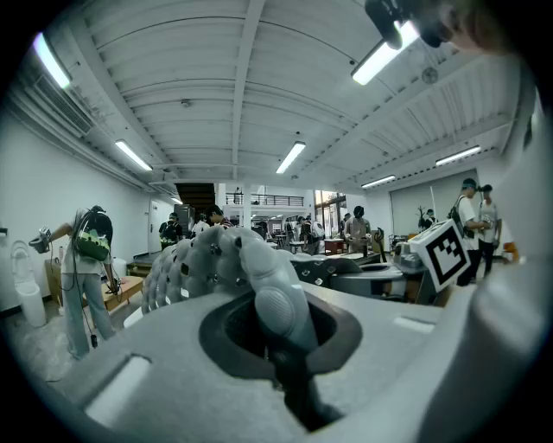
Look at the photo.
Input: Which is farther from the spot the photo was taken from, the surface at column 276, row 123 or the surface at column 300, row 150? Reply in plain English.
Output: Of the surface at column 276, row 123 and the surface at column 300, row 150, the camera is farther from the surface at column 300, row 150.
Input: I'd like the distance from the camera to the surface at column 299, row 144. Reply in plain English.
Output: The distance from the camera to the surface at column 299, row 144 is 1.78 metres.
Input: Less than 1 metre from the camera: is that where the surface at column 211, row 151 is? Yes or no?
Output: no
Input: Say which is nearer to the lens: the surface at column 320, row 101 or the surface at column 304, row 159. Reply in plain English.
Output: Between the surface at column 304, row 159 and the surface at column 320, row 101, the nearer to the camera turns out to be the surface at column 320, row 101.
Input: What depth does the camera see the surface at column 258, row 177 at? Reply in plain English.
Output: Measured from the camera, the surface at column 258, row 177 is 3.55 metres away.
